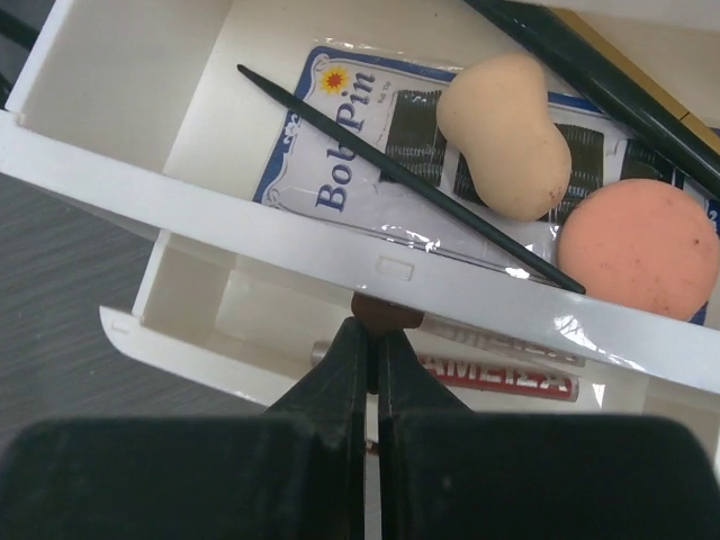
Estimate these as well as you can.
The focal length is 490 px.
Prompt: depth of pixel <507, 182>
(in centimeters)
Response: approximately 16.5 centimetres

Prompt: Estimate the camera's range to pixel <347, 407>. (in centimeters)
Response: approximately 8.2 centimetres

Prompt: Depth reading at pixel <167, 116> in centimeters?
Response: approximately 20.0 centimetres

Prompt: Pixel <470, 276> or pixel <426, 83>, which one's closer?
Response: pixel <470, 276>

